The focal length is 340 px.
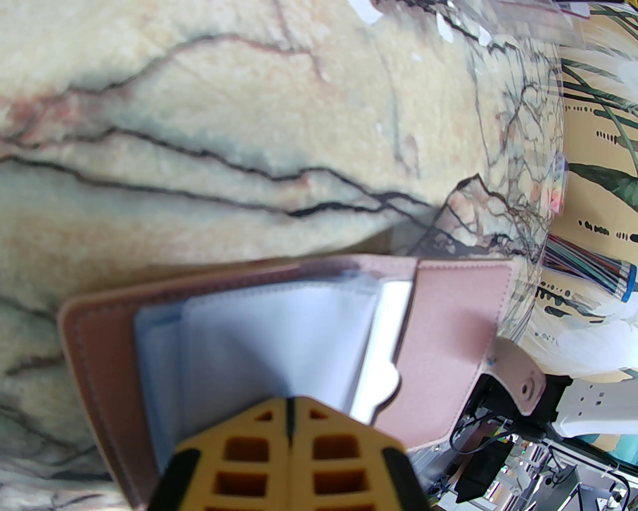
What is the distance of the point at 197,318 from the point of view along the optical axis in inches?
2.66

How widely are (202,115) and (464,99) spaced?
4.83 inches

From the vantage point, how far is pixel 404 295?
104 mm

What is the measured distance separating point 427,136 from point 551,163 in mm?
380

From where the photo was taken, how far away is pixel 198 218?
6.8cm

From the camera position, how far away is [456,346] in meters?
0.119

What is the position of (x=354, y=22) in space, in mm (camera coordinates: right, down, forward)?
(18, -63, 77)

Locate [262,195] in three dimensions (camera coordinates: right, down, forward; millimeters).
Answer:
(-6, -11, 76)

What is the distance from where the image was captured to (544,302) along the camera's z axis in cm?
53.3

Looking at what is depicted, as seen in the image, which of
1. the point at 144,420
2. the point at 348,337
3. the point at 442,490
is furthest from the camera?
the point at 442,490

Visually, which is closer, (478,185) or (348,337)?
(348,337)

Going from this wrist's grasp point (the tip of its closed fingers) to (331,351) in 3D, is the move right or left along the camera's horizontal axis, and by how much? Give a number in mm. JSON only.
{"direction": "right", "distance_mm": 18}

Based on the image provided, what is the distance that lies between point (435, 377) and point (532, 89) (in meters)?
0.268

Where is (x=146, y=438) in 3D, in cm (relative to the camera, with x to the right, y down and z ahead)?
(-3.7, 5.0, 6.9)

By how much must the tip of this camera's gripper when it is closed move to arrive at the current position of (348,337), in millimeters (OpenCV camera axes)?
(23, -18, 7)

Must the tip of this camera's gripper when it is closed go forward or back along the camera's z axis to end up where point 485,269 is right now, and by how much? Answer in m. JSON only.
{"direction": "forward", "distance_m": 0.022}

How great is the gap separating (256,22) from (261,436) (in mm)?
93

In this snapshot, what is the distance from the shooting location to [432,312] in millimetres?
110

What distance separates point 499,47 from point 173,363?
229 millimetres

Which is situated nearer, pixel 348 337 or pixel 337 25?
pixel 337 25

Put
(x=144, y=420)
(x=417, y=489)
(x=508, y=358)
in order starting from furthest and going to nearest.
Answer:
(x=508, y=358) → (x=144, y=420) → (x=417, y=489)

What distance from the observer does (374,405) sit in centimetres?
11.7

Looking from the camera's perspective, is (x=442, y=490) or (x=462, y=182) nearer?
(x=462, y=182)

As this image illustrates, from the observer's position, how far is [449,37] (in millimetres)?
107

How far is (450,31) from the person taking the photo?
10.7 cm

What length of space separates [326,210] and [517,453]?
136.0 centimetres

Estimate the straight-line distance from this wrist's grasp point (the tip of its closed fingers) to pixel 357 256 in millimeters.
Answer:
49
